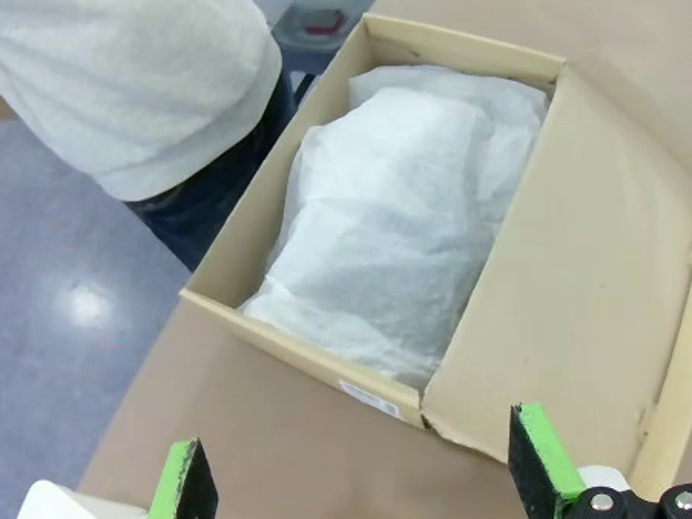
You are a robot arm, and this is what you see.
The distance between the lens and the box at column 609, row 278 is 42 cm.
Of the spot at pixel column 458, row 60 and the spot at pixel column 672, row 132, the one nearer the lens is the spot at pixel column 672, row 132.
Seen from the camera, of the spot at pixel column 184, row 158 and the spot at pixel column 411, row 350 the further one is the spot at pixel column 184, row 158.
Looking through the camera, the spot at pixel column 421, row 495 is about 44 cm away.
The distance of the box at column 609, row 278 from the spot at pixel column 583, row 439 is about 13 cm.
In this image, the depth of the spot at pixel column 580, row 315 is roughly 41 cm.
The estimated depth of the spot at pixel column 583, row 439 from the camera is 39 cm.
